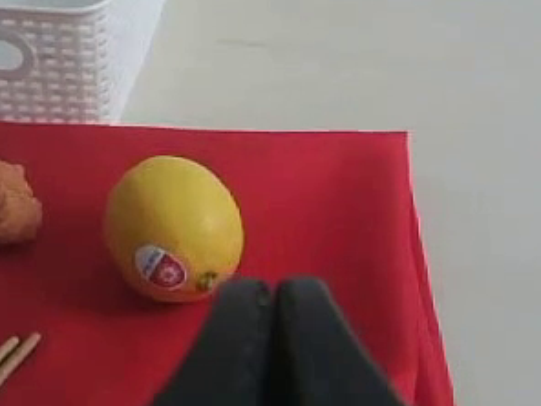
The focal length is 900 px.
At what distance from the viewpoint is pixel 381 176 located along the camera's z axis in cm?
43.8

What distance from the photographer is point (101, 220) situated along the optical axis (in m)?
0.428

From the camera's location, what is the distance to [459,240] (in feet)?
1.435

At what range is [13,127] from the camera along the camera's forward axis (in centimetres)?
46.9

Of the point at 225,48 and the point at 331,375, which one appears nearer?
the point at 331,375

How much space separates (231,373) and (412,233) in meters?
0.340

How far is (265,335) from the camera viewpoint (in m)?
0.102

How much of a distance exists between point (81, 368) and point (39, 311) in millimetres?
37

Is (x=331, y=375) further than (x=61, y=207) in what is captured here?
No

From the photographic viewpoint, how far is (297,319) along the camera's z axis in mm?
105

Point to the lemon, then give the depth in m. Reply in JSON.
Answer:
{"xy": [174, 225], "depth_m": 0.367}

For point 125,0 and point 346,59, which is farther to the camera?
point 346,59

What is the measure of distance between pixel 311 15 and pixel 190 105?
128mm

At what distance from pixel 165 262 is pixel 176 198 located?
0.086ft

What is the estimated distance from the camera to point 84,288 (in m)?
0.401

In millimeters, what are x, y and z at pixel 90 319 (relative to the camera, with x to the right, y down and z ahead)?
(-76, 48, 389)

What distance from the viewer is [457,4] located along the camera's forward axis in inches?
23.90

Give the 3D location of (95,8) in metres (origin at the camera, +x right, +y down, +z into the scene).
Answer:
(-0.083, -0.092, 0.419)
